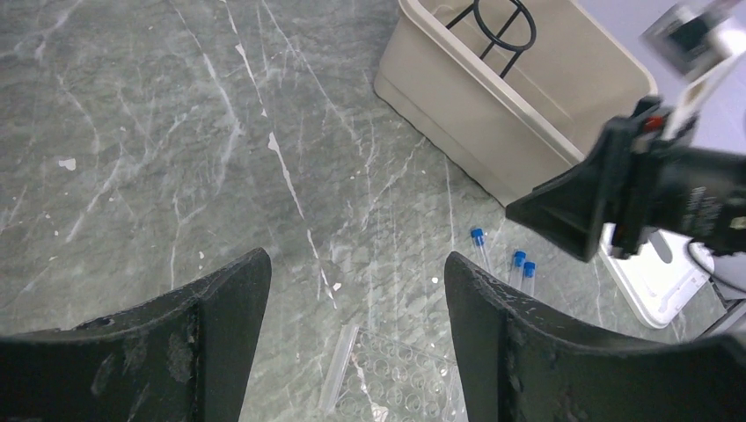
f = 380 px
In order to be centred horizontally, the bin seen at 514,125 would have to be shifted to the left.
In the image, the sideways direction toward the small round blue cap seen at 530,267 for the gripper is right.
Vertical direction in the photo, the bin seen at 514,125 to the small round blue cap seen at 530,267: down.
